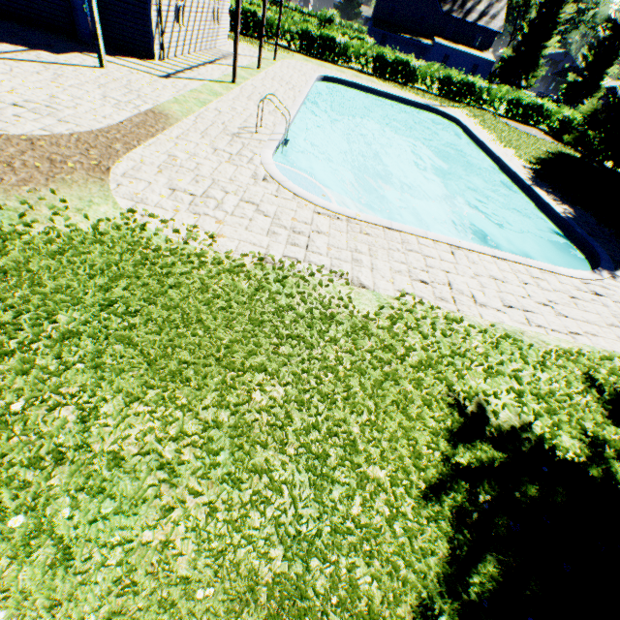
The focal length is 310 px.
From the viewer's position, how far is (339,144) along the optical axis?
1997cm

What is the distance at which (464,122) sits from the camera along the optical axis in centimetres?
2006

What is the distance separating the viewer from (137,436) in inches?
107

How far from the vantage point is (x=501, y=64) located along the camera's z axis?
151 feet

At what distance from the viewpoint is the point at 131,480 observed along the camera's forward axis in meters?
2.54

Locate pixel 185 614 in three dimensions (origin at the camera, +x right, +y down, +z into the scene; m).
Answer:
(-0.83, 2.02, 2.06)

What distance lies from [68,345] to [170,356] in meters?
1.00

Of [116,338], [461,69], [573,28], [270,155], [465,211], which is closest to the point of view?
[116,338]

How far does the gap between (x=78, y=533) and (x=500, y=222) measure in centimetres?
1634

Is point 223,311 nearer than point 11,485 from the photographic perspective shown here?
No

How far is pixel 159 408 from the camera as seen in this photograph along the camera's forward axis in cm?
302

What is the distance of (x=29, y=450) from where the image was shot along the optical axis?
2.53 meters

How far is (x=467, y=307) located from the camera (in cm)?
544

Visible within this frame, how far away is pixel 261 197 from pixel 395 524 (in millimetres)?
5988

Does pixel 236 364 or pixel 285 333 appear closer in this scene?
pixel 236 364

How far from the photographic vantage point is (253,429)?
3045mm

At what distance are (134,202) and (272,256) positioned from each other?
259cm

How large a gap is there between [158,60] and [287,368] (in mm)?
15443

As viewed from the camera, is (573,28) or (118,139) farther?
(573,28)

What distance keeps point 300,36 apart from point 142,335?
105 ft

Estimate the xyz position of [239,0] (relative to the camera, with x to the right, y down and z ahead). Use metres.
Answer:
(-2.57, -11.31, 11.33)

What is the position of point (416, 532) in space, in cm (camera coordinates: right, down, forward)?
(93, 195, 271)

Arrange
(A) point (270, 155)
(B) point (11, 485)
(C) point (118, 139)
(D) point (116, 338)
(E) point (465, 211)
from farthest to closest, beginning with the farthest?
(E) point (465, 211)
(A) point (270, 155)
(C) point (118, 139)
(D) point (116, 338)
(B) point (11, 485)
